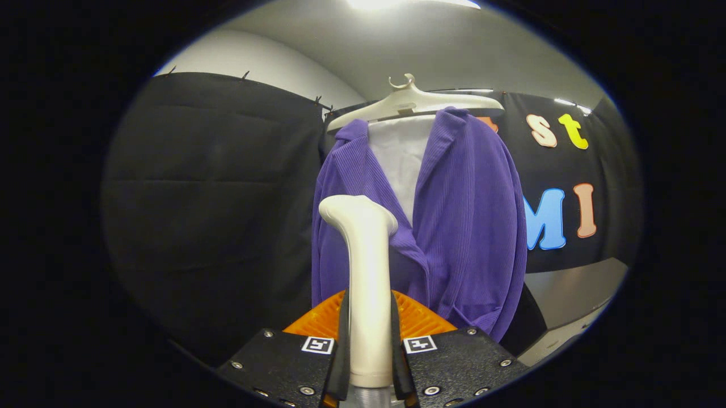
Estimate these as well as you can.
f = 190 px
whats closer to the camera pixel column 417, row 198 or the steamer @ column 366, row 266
steamer @ column 366, row 266

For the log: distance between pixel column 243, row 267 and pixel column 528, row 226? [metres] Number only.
1.238

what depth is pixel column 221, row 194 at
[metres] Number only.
0.551

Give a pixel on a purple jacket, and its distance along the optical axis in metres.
column 471, row 226, 0.213 meters

